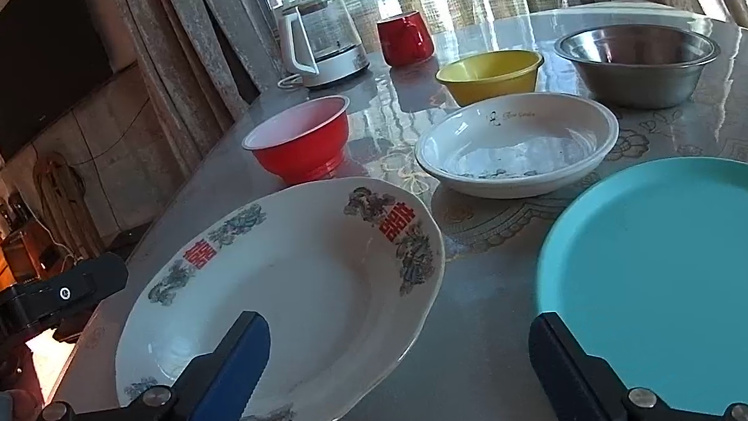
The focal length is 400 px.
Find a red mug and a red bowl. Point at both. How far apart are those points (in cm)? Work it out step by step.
Red mug: pixel (404, 40), depth ≈ 61.5 cm
Red bowl: pixel (305, 140), depth ≈ 33.1 cm
Gap across the image ≈ 23.5 cm
Depth gap = 61.5 − 33.1 = 28.4 cm
Total distance = √(gap across the image² + depth gap²) = √(23.5² + 28.4²) = 36.9 cm
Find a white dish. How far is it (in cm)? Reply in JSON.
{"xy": [518, 148], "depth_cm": 30.2}
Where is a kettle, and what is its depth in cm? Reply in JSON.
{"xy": [319, 42], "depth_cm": 66.6}
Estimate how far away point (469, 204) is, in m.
0.26
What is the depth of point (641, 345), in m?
0.14
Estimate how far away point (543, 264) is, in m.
0.18
